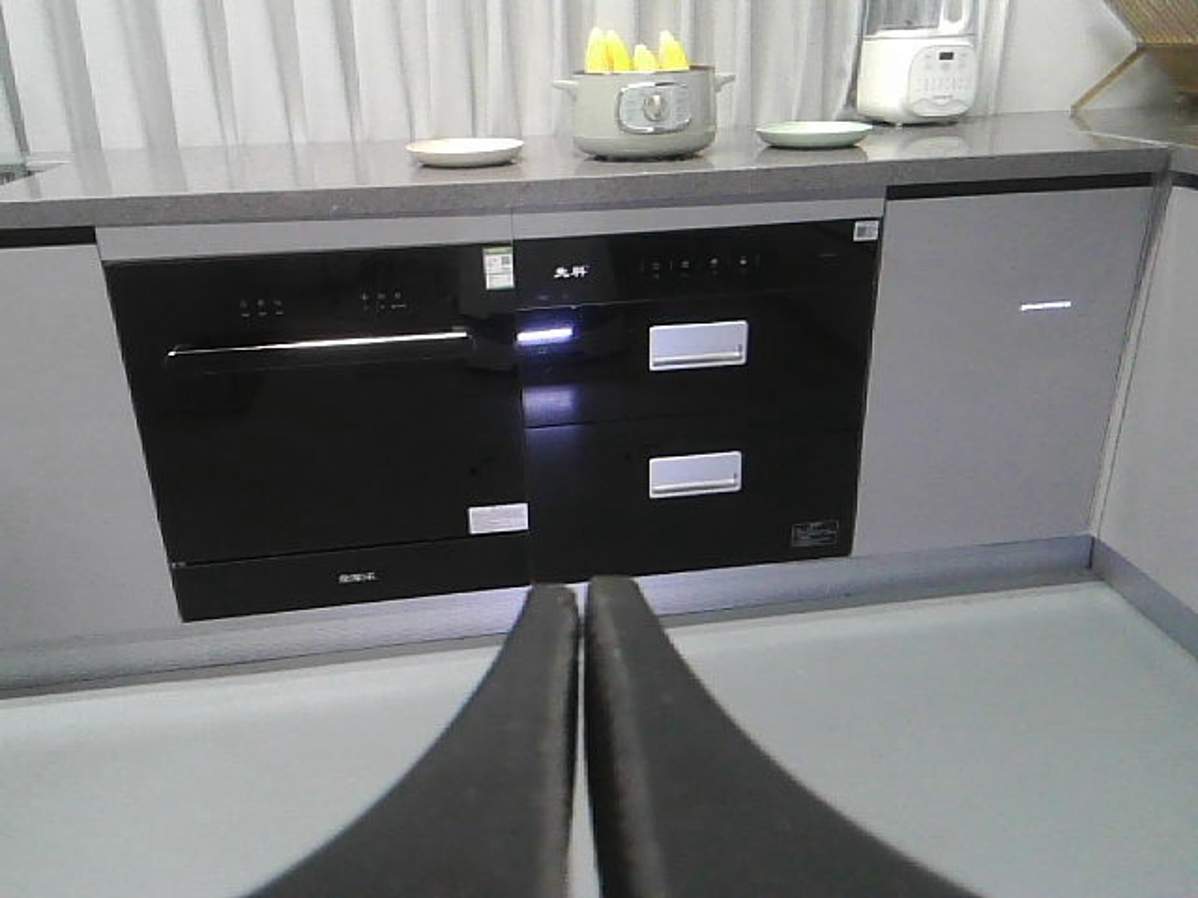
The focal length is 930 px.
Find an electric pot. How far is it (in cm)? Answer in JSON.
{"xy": [629, 113], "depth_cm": 145.9}
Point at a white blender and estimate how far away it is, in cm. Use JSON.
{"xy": [918, 73], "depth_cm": 181.5}
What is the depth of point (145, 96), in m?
1.86
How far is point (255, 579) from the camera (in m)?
1.56
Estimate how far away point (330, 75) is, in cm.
187.2
